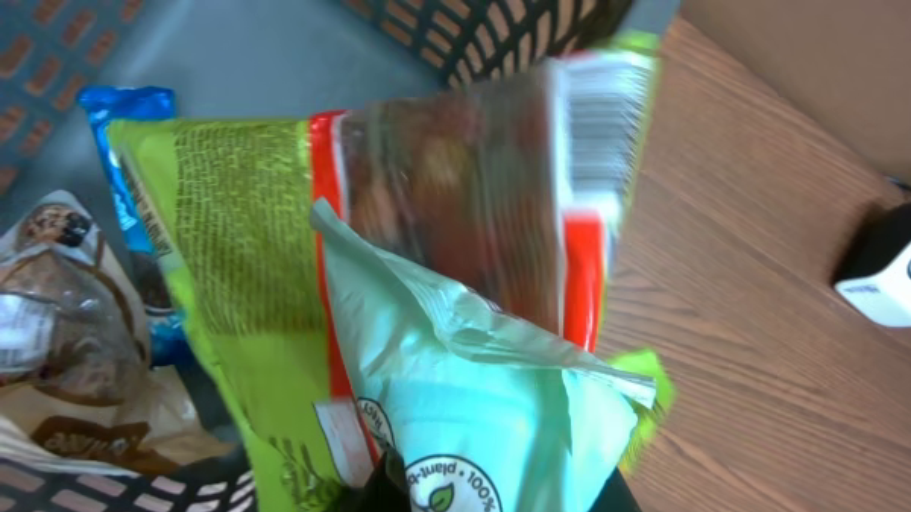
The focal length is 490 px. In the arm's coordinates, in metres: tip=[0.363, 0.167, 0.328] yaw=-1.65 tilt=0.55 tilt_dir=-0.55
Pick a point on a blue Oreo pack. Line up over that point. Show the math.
Blue Oreo pack: at (110, 104)
Going straight down, the gripper lands at: (378, 325)
Offset right in the picture ≈ -0.182 m
Offset up in the picture ≈ 0.152 m
Picture right, in the arm's axes = (cos(yaw), sin(yaw)) = (cos(-1.65), sin(-1.65)) = (-0.079, -0.997)
Picture up, in the arm's axes = (-sin(yaw), cos(yaw)) = (0.997, -0.079)
Move = offset right × picture right + offset up × picture up = -0.182 × (-0.079, -0.997) + 0.152 × (0.997, -0.079) = (0.166, 0.169) m
New position = tip + move = (0.363, 0.167) + (0.166, 0.169) = (0.529, 0.336) m
Distance to move = √(0.166² + 0.169²) = 0.237 m
Lined up to begin with (within 0.02 m)? 0.237 ≥ 0.02, so no
